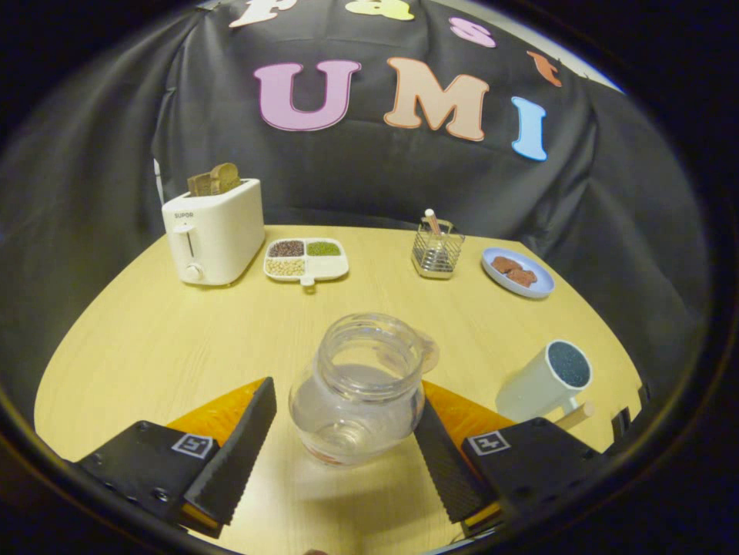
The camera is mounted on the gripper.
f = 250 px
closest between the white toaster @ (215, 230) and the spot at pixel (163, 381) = spot at pixel (163, 381)
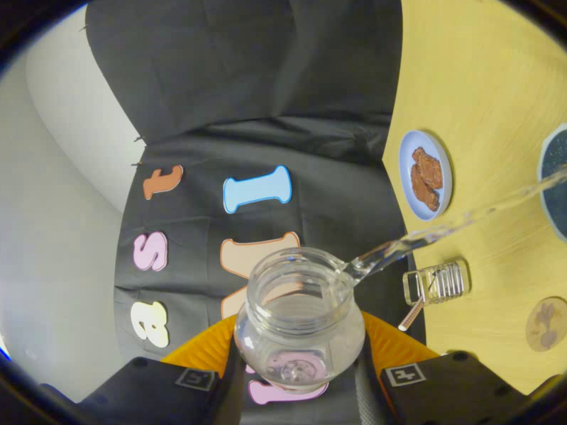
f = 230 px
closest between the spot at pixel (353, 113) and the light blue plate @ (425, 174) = light blue plate @ (425, 174)
